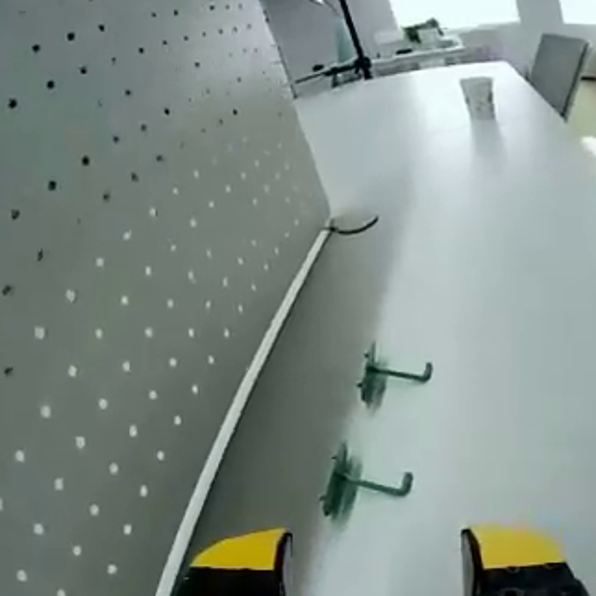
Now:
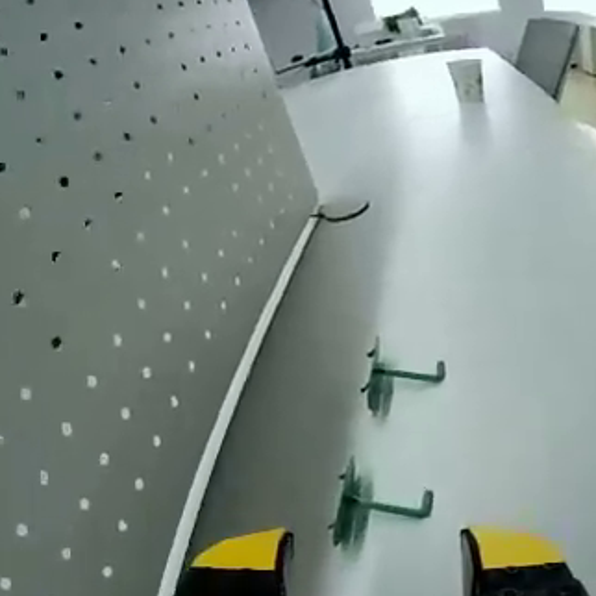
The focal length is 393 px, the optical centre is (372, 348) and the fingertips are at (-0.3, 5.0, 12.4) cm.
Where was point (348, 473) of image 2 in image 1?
[340, 454]
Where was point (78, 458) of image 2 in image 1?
[89, 467]
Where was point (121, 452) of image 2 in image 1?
[128, 462]
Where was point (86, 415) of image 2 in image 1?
[97, 429]
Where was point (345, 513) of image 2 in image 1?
[335, 488]
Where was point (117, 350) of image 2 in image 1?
[127, 374]
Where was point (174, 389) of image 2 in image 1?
[179, 409]
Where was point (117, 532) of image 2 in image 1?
[122, 534]
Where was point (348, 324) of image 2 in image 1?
[351, 329]
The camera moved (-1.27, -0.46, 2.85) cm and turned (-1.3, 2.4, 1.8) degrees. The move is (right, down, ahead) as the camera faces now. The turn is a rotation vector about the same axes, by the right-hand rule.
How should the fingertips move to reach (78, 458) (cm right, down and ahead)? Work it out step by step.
In image 1: (89, 467)
Lens distortion: too large to triangulate
Depth: about 13.1 cm
Right of the camera: about -12.8 cm
Down from the camera: about 4.8 cm
Offset = (right, down, depth) - fingertips = (-12.8, 4.8, 13.1) - (-0.3, 5.0, 12.4) = (-12.5, -0.2, 0.7) cm
If I closed now, would that point be between the fingertips? no
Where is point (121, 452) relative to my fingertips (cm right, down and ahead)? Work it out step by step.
In image 1: (128, 462)
Lens distortion: too large to triangulate
Depth: about 15.6 cm
Right of the camera: about -12.1 cm
Down from the camera: about 5.0 cm
Offset = (right, down, depth) - fingertips = (-12.1, 5.0, 15.6) - (-0.3, 5.0, 12.4) = (-11.8, 0.0, 3.2) cm
If I closed now, would that point be between the fingertips? no
